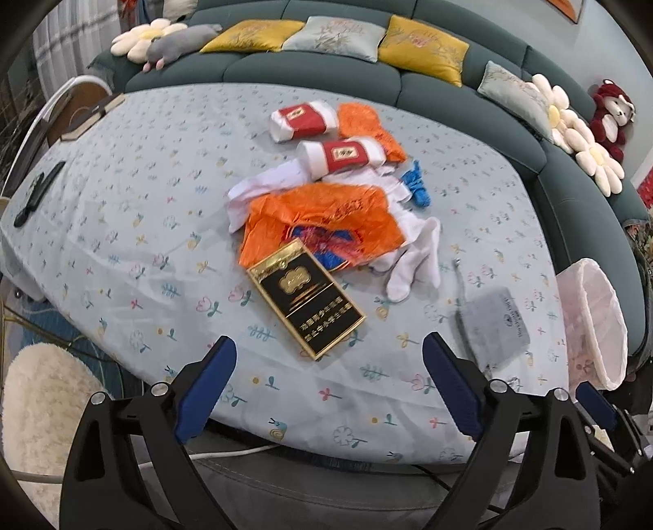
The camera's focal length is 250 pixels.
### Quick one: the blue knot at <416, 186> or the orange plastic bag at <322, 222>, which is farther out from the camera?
The blue knot.

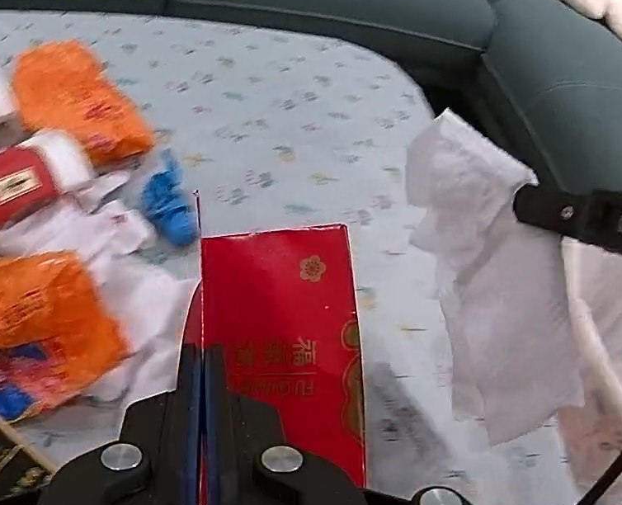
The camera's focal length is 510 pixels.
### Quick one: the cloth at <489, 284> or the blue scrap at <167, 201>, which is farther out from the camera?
The blue scrap.

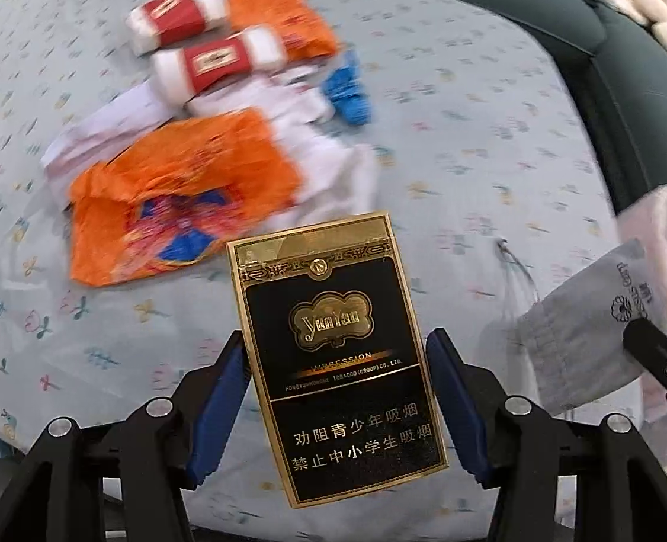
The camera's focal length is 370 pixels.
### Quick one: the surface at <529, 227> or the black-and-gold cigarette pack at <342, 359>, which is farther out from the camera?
The surface at <529, 227>.

